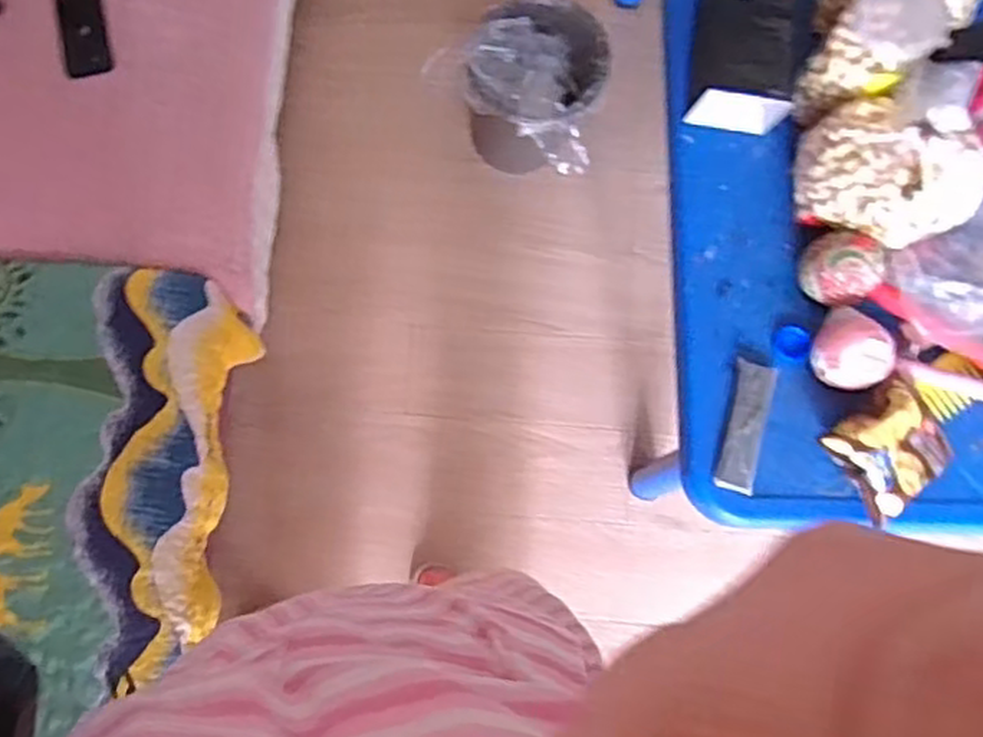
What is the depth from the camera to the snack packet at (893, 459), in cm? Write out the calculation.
Edges: (846, 476), (935, 398)
True size parallel to the image plane ~ 13.2 cm
Size in the image = sqrt((935 - 846)**2 + (476 - 398)**2) = 118 px
Focal length ~ 810 px
Distance = focal length * true size / size in the image = 810 * 13.2 / 118 = 90.6 cm
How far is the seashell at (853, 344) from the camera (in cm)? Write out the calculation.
Edges: (809, 352), (898, 352)
True size parallel to the image plane ~ 10.2 cm
Size in the image = 898 - 809 = 89 px
Distance = focal length * true size / size in the image = 810 * 10.2 / 89 = 92.8 cm
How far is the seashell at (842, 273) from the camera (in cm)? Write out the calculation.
Edges: (797, 269), (887, 269)
True size parallel to the image plane ~ 10.3 cm
Size in the image = 887 - 797 = 90 px
Distance = focal length * true size / size in the image = 810 * 10.3 / 90 = 92.7 cm
